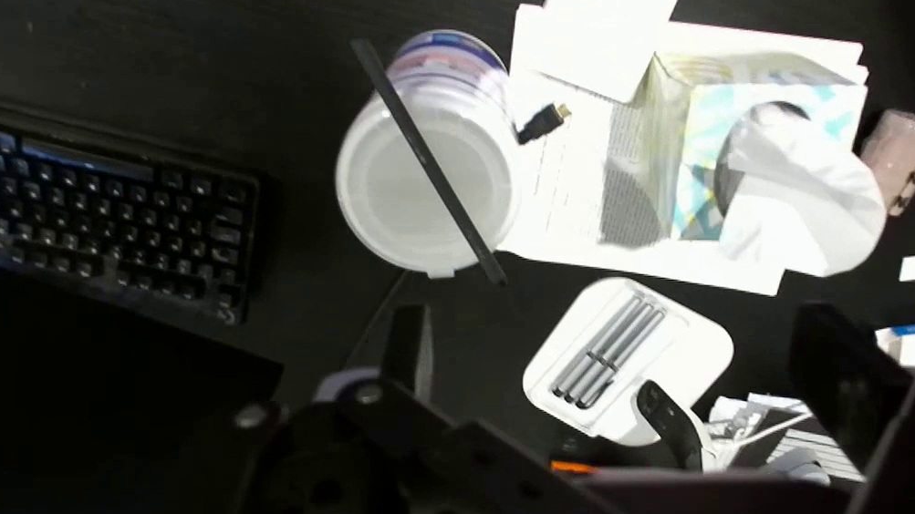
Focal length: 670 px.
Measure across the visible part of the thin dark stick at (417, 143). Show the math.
Real size ≈ 16.0 cm
Edge pixels: (357, 39), (499, 284)
Apparent size = √((499 - 357)² + (284 - 39)²) = 283 px
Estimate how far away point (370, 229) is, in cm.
38.9
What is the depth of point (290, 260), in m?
0.633
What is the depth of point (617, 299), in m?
0.656
